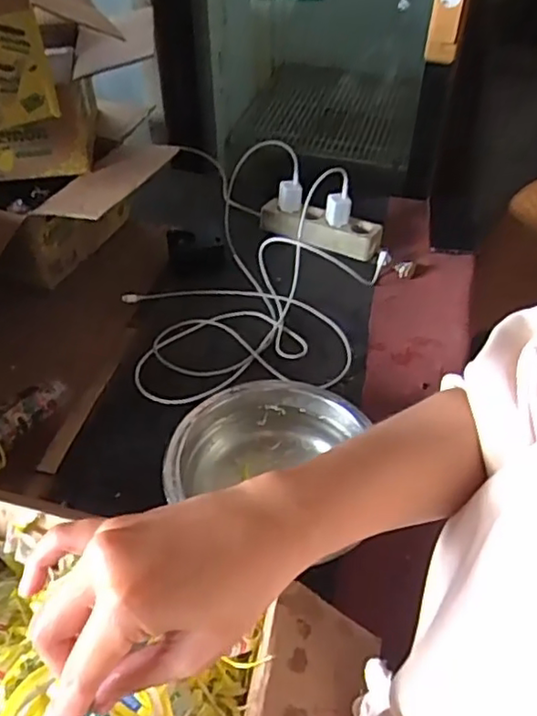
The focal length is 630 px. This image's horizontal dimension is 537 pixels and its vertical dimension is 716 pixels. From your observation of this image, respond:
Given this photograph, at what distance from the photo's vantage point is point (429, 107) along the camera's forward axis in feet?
4.537

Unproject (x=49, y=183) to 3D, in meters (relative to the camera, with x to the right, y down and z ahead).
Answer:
(-0.322, -0.257, 0.925)

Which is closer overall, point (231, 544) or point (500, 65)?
point (231, 544)

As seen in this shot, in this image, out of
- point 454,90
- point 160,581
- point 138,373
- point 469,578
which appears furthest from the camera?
point 454,90

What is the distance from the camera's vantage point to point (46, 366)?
33.34 inches

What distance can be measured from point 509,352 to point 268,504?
0.176 metres

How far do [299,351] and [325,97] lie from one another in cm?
91.6

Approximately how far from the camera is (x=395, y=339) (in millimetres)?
896

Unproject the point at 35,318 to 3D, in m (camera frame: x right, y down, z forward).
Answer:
(-0.325, -0.055, 0.867)

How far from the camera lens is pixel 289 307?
2.960 ft

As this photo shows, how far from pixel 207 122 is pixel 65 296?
65.5 centimetres

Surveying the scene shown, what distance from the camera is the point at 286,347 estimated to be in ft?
2.796

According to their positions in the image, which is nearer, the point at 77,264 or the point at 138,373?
the point at 138,373

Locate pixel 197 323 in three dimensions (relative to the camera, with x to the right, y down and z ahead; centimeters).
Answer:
(-10.2, -4.8, 89.9)

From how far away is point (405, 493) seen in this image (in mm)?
326

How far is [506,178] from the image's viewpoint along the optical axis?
1670 mm

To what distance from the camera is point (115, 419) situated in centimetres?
75.0

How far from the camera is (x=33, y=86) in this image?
0.748 metres

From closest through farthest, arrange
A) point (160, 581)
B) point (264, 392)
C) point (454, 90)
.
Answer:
point (160, 581), point (264, 392), point (454, 90)

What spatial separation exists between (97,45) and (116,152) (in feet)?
0.479

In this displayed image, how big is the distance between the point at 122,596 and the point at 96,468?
505 mm

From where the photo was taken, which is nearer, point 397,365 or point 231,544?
point 231,544

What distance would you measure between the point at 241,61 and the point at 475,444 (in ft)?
4.035
